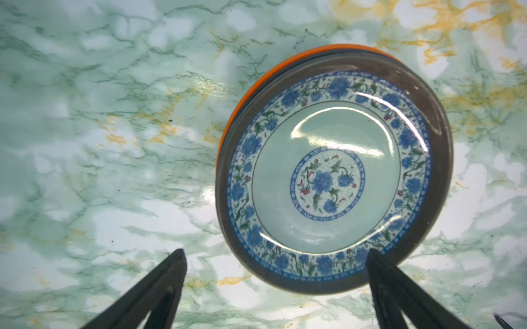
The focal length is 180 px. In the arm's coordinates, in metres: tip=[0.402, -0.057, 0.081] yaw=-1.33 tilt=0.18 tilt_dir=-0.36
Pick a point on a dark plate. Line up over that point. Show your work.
Dark plate: pixel (438, 136)
Spot straight below the gripper: (267, 215)
Offset right in the image ≈ 0.107 m
Offset up in the image ≈ 0.051 m
Image right, in the arm's axes = (cos(yaw), sin(yaw)) = (cos(-1.33), sin(-1.33)) = (0.238, -0.971)
Image up, in the arm's axes = (-sin(yaw), cos(yaw)) = (0.971, 0.238)
Move = offset right · image right + offset up · image up = 0.107 · (0.238, -0.971) + 0.051 · (0.971, 0.238) = (0.075, -0.092) m
New position = tip + move = (0.402, -0.057) + (0.075, -0.092) = (0.477, -0.149) m
Distance to move = √(0.075² + (-0.092)²) = 0.119 m
Lined up already (within 0.02 m)? 0.119 ≥ 0.02, so no
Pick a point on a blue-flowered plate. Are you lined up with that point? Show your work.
Blue-flowered plate: pixel (328, 182)
Spot straight below the gripper: (267, 215)
Offset right in the image ≈ 0.043 m
Offset up in the image ≈ 0.020 m
Image right, in the arm's axes = (cos(yaw), sin(yaw)) = (cos(-1.33), sin(-1.33)) = (0.238, -0.971)
Image up, in the arm's axes = (-sin(yaw), cos(yaw)) = (0.971, 0.238)
Move = offset right · image right + offset up · image up = 0.043 · (0.238, -0.971) + 0.020 · (0.971, 0.238) = (0.030, -0.037) m
New position = tip + move = (0.402, -0.057) + (0.030, -0.037) = (0.432, -0.094) m
Distance to move = √(0.030² + (-0.037)²) = 0.048 m
Lined up (within 0.02 m)? 0.048 ≥ 0.02, so no
